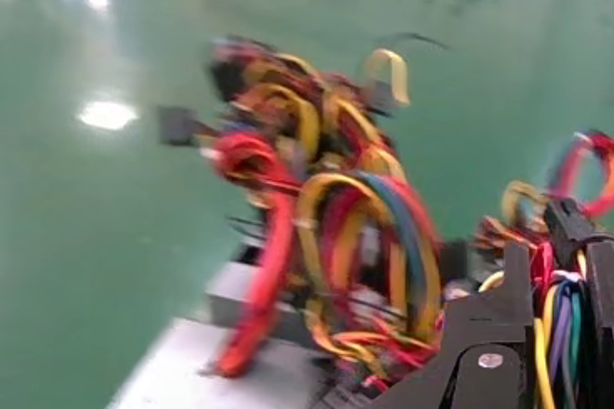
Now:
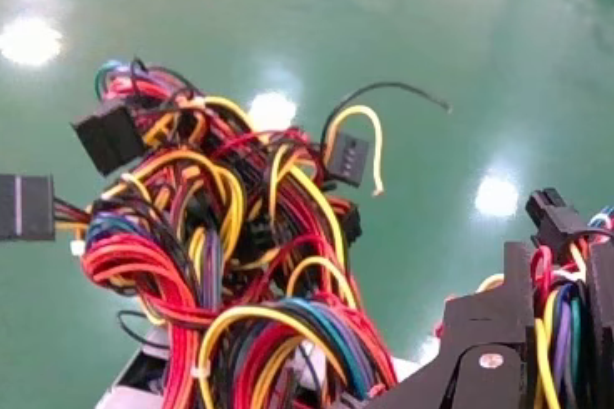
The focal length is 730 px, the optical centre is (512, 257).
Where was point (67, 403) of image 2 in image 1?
hidden
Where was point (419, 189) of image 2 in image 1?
[471, 209]
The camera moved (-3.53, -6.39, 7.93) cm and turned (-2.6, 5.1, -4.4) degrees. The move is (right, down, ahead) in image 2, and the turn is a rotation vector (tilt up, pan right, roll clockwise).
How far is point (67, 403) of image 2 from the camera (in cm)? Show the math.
Match in image 1: hidden, so can't triangulate
Depth ≈ 124.2 cm
